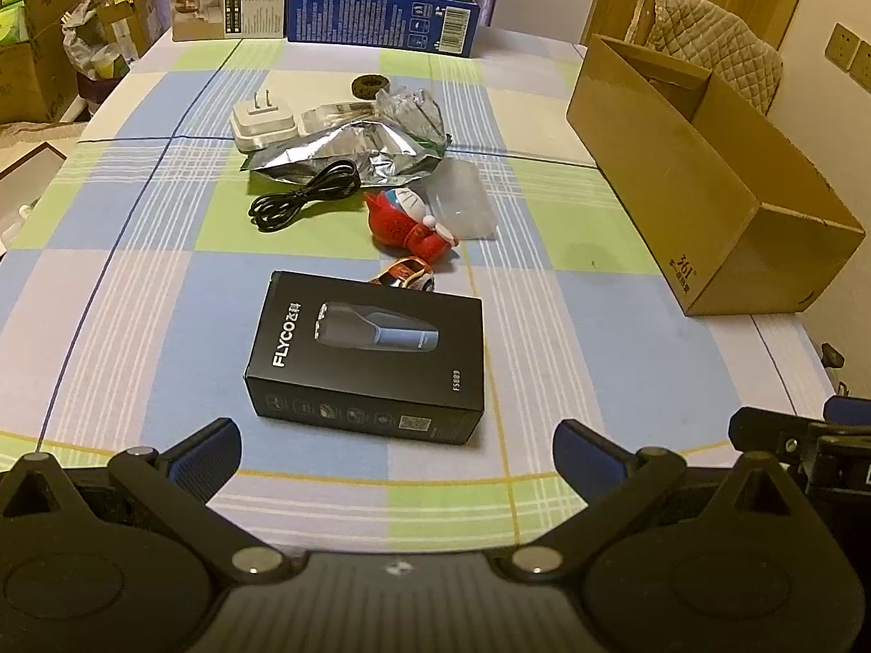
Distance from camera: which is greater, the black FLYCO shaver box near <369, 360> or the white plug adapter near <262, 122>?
the white plug adapter
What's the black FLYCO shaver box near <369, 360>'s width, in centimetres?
8.8 centimetres
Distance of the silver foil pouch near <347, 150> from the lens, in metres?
0.400 metres
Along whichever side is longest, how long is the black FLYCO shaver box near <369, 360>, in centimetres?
12.6 centimetres
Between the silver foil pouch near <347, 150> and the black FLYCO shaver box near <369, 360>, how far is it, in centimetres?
22.3 centimetres
